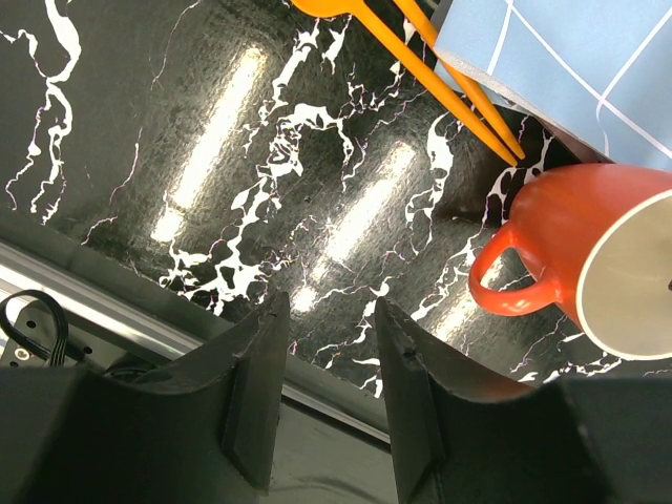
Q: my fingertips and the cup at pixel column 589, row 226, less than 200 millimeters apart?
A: yes
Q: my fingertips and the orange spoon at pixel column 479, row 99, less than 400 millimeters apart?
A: yes
